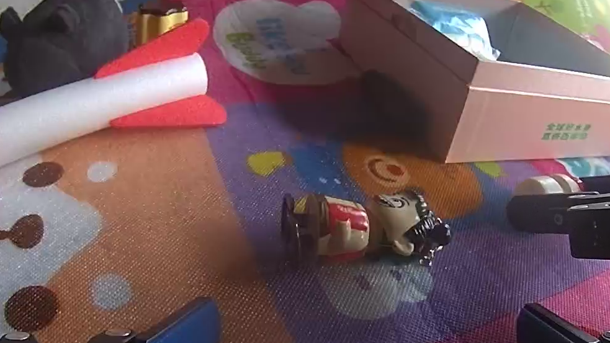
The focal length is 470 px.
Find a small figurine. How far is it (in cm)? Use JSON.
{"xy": [322, 225], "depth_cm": 17.2}
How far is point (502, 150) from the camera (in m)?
0.292
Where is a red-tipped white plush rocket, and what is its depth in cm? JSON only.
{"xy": [156, 85], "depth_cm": 23.3}
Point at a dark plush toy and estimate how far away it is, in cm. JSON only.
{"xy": [74, 32], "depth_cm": 20.9}
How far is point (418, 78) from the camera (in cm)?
29.6
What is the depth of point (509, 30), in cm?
47.2
